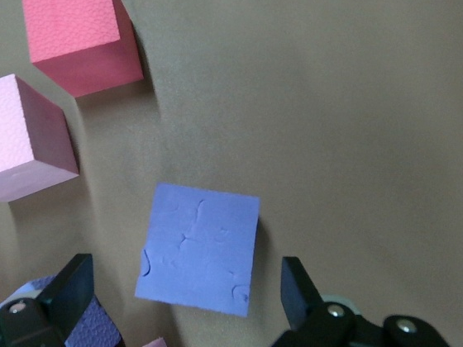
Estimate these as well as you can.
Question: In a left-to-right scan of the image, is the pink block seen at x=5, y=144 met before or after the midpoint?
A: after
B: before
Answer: B

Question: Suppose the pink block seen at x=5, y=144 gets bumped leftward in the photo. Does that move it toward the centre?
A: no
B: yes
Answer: A

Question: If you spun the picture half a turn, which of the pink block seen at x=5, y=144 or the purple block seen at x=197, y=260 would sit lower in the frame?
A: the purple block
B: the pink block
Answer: B

